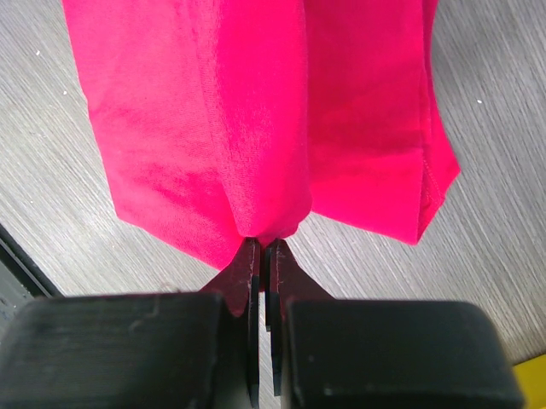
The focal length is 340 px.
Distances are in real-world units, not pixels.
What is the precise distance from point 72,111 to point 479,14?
1.007 ft

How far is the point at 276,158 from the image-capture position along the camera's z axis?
126mm

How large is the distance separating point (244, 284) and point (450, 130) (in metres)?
0.20

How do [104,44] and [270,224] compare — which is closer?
[270,224]

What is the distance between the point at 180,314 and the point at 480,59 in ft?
0.79

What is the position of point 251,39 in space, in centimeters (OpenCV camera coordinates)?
(-0.8, -5.8, 11.7)

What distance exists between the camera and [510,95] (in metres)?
0.21

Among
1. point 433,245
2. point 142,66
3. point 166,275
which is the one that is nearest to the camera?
point 142,66

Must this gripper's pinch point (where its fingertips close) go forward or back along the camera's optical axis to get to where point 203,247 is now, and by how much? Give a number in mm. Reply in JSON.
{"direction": "forward", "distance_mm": 39}

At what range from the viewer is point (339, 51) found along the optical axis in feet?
0.68

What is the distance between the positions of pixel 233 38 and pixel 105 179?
23.2 cm

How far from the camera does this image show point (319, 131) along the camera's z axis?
0.23 m

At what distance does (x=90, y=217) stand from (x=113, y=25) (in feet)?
0.61

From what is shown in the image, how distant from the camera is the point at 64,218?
12.95 inches

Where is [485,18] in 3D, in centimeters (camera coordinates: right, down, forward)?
(12.5, -11.0, 19.5)

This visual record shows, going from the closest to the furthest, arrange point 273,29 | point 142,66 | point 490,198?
point 273,29 → point 142,66 → point 490,198

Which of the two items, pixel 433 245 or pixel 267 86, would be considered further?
pixel 433 245

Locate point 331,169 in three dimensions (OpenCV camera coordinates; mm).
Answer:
(40, -24, 233)

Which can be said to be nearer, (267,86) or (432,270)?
(267,86)

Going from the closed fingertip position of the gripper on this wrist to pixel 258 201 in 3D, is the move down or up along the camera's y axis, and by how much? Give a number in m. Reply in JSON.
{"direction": "up", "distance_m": 0.019}

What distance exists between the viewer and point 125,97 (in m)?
0.22

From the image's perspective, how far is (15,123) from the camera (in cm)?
29.8

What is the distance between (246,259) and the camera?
112mm

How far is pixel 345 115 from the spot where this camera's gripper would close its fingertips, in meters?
0.12

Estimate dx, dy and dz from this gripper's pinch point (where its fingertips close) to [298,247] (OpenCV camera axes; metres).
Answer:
(0.023, 0.019, 0.133)

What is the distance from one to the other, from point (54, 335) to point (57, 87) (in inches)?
12.24

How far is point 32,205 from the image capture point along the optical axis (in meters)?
0.33
